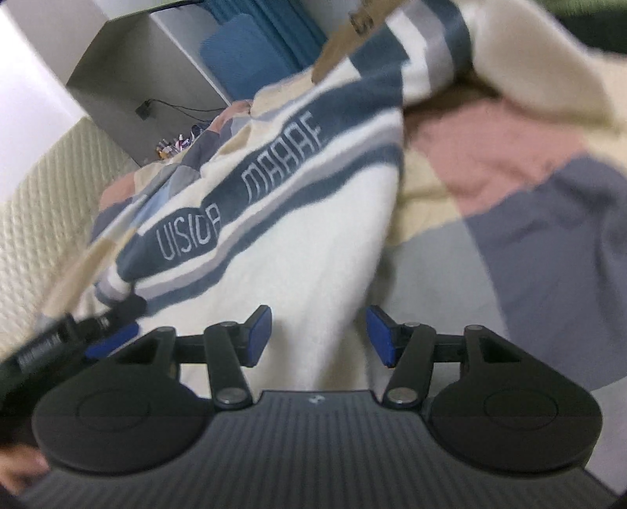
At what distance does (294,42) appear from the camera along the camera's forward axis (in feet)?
6.114

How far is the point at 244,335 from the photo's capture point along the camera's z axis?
100mm

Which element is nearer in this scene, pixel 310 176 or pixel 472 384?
pixel 472 384

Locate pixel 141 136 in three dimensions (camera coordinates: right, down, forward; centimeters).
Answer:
(-105.8, -63.6, 140.4)

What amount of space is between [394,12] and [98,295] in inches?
30.57

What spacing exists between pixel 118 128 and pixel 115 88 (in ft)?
1.022

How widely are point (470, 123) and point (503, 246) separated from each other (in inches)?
6.72

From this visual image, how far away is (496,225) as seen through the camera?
18.6 cm

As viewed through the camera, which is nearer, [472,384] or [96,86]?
[472,384]

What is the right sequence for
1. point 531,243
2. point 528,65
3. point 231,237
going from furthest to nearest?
1. point 231,237
2. point 528,65
3. point 531,243

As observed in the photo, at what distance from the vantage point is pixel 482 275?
16.8cm

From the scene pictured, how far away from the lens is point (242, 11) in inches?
65.74

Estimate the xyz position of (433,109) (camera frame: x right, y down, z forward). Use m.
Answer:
(0.145, -0.171, 0.322)

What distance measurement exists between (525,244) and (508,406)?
156 mm

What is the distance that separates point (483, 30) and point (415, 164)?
177 millimetres

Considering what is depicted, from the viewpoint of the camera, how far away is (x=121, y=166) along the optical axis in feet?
3.921

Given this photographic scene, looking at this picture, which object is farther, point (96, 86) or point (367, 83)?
point (96, 86)

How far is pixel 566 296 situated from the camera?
0.398 feet

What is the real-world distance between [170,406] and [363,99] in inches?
13.26

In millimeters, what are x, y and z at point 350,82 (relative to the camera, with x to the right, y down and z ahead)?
(40, -200, 322)

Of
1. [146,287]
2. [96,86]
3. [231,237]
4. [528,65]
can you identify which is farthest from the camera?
[96,86]

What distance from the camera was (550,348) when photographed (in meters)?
0.114

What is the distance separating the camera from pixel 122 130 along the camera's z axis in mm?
1284
